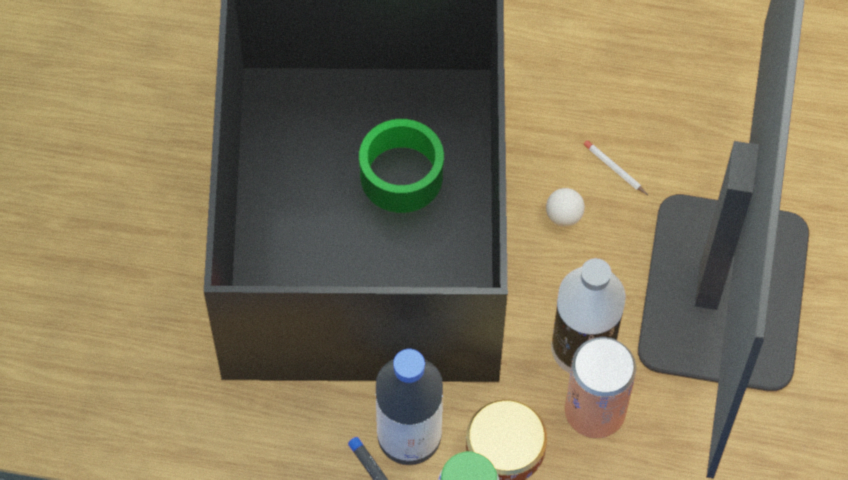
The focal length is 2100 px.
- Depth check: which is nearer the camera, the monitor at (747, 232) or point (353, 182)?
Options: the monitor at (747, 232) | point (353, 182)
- the monitor at (747, 232)
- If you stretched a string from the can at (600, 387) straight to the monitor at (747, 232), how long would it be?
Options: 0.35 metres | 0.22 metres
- 0.22 metres
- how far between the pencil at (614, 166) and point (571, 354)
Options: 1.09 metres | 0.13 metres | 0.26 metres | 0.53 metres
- 0.26 metres
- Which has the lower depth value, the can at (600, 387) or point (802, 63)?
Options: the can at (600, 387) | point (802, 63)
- the can at (600, 387)
